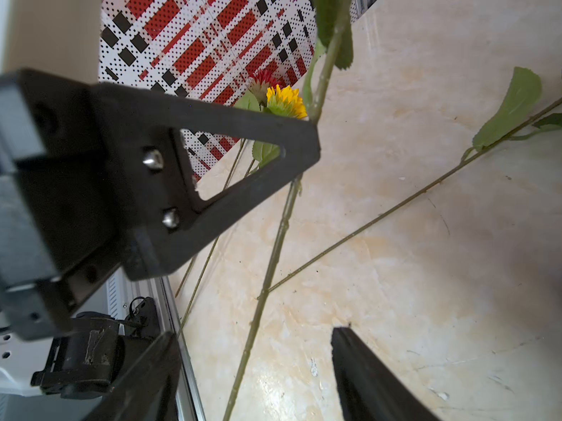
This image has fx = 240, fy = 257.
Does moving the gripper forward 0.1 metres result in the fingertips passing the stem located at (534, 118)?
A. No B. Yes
A
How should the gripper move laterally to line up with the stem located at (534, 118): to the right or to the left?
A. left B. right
B
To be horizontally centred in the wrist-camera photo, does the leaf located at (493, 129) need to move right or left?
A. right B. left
B
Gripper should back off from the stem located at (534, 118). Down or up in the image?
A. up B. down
B
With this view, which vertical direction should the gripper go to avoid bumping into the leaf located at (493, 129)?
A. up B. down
B
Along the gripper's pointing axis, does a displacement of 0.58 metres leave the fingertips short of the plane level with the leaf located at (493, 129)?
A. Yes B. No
B
